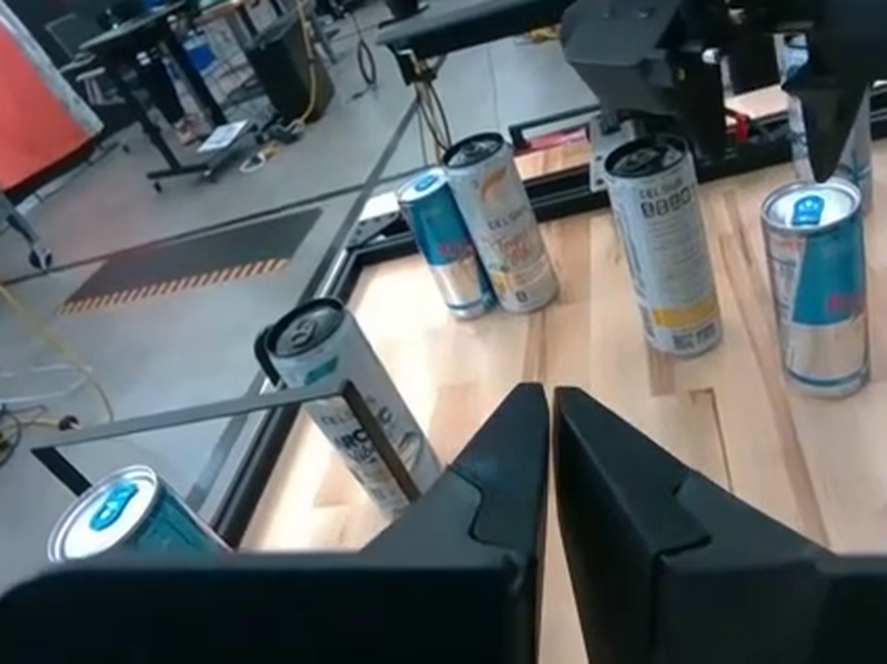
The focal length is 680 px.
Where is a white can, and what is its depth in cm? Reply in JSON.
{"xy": [650, 165], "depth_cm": 42.3}
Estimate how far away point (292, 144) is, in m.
4.21
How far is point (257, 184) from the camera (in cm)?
387.4
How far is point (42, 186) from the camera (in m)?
5.01
